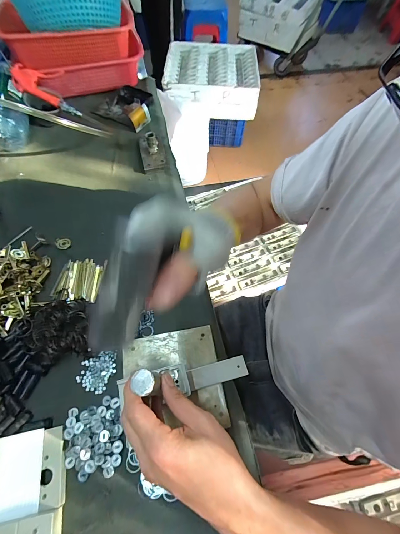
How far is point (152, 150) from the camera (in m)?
0.614
